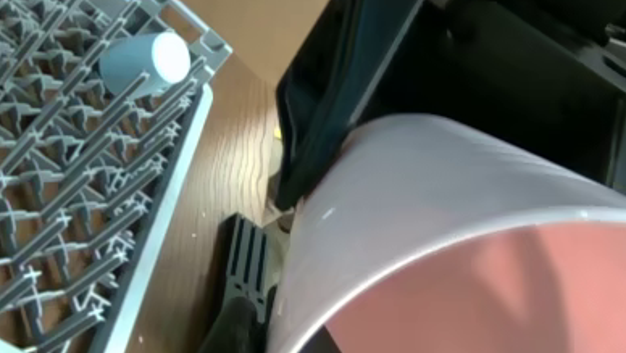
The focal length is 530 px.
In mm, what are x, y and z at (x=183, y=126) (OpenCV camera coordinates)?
(-168, -65, 663)

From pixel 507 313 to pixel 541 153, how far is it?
68mm

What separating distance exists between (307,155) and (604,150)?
8.3 centimetres

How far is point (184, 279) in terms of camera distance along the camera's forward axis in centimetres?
58.0

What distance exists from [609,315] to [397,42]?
7.6 cm

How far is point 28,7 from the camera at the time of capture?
21.81 inches

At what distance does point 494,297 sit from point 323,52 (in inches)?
2.84

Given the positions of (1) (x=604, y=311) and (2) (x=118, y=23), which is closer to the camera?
(1) (x=604, y=311)

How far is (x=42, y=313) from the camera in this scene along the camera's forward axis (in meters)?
0.423

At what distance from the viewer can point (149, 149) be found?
1.727 ft

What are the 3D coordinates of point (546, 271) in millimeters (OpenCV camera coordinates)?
(45, 18, 107)

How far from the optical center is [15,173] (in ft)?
1.518

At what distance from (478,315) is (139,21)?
0.637 meters

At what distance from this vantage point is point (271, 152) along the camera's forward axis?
84.9 cm

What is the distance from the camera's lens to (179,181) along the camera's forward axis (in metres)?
0.599

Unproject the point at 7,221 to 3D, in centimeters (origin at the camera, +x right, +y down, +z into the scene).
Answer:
(-25.8, 3.9, 42.4)

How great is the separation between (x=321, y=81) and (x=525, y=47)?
0.203ft

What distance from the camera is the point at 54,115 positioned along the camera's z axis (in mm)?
503

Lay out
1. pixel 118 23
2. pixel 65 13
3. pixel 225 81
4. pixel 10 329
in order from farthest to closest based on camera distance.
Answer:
pixel 225 81 → pixel 118 23 → pixel 65 13 → pixel 10 329

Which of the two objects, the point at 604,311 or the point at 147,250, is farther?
the point at 147,250

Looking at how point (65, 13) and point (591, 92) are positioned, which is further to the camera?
point (65, 13)

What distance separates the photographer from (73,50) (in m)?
0.583

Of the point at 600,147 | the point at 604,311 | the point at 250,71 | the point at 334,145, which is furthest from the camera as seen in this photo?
the point at 250,71
